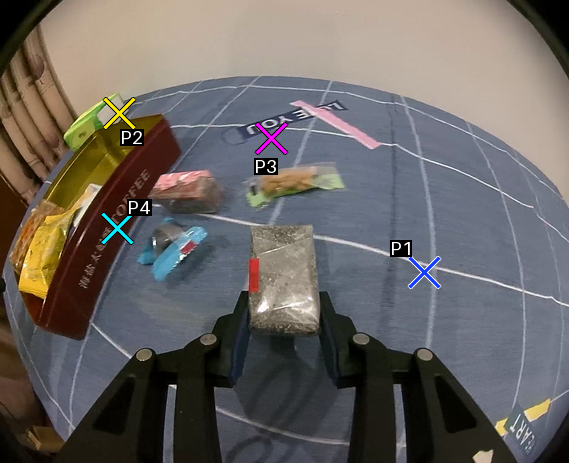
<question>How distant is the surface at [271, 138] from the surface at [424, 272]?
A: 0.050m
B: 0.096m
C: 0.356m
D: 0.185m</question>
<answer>D</answer>
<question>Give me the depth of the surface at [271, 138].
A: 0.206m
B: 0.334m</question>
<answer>A</answer>
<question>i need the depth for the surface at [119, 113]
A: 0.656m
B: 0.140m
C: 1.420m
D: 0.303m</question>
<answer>D</answer>
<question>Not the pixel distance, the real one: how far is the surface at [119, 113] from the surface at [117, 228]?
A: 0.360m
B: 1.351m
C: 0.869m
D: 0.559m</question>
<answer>A</answer>
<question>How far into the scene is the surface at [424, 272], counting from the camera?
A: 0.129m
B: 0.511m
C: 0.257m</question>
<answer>A</answer>
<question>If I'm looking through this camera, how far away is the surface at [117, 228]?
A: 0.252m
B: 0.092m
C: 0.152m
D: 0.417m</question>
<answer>C</answer>
